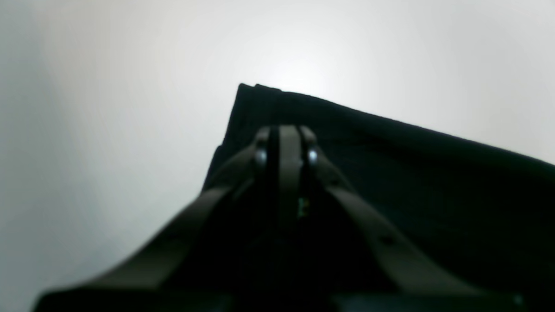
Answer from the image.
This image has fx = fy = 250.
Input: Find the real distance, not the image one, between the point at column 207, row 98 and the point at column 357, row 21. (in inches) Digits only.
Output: 4.8
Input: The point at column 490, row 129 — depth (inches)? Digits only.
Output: 6.5
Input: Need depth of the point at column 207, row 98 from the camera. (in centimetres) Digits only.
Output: 16.5
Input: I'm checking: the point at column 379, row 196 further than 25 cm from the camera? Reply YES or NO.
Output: NO
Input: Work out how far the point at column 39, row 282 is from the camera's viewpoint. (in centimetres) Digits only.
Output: 13.8
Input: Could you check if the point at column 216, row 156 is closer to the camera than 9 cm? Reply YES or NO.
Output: NO
